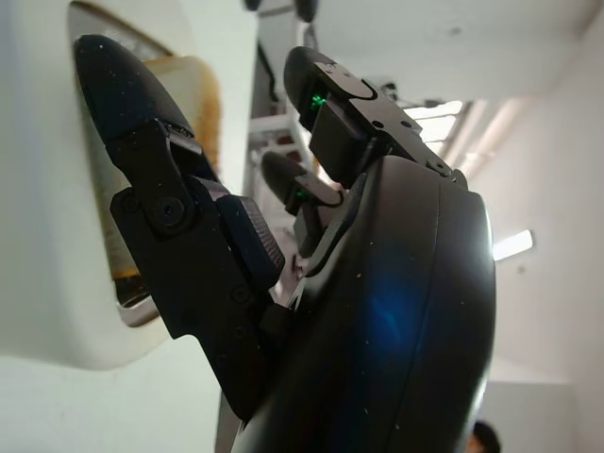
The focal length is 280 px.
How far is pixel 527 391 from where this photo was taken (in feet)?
7.29

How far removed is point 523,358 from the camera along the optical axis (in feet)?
8.17

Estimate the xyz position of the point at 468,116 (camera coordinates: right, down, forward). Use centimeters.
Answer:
(183.4, -108.7, 292.5)

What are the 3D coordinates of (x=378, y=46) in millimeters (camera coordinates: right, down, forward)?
(745, -1491, 2410)

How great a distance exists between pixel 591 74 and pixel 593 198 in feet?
2.98

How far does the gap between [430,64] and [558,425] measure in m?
3.06

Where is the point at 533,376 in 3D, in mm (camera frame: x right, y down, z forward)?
(2049, 1309, 2343)

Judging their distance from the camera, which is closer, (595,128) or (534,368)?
(595,128)

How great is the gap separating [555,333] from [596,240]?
81.9 cm

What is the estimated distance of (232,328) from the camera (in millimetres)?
67

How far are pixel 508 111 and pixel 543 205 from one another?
1.01 m

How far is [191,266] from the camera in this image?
0.07 m

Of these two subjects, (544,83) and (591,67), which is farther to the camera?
(544,83)

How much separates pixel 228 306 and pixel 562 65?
11.136 feet

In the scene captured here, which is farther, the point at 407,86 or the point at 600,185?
the point at 407,86

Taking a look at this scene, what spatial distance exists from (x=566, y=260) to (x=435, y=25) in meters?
2.10

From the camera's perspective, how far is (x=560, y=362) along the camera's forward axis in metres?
2.16

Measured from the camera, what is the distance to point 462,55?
7.719 feet

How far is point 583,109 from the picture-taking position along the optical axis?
2.04m

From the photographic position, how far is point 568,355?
82.78 inches

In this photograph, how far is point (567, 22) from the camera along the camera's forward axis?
76.32 inches
